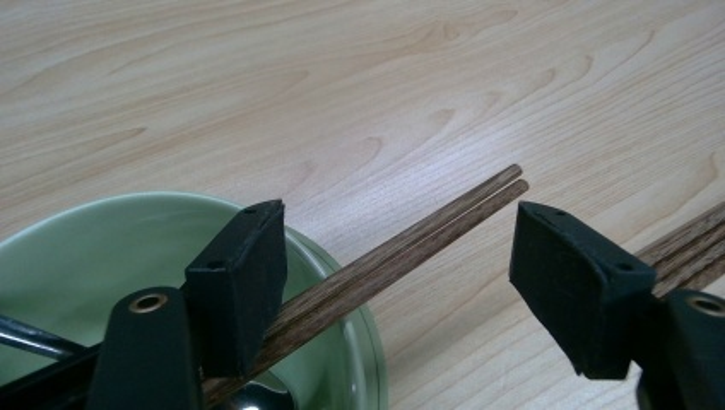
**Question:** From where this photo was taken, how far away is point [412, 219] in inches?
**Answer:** 7.6 inches, roughly.

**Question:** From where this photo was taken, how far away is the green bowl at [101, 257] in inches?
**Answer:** 4.8 inches, roughly.

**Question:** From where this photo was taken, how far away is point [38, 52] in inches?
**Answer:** 8.6 inches, roughly.

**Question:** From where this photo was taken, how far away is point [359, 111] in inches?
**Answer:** 8.6 inches, roughly.

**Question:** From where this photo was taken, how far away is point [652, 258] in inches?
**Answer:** 7.4 inches, roughly.

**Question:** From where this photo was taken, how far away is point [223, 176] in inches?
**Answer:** 7.7 inches, roughly.

